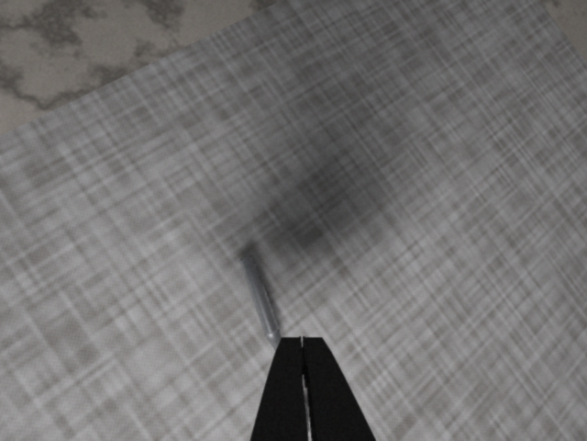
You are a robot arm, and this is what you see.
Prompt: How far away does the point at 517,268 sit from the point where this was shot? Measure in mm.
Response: 229 millimetres

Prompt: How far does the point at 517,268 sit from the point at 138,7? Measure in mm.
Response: 273 millimetres

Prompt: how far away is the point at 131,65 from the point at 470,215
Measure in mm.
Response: 216 millimetres

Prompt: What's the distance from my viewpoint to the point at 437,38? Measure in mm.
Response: 250 millimetres

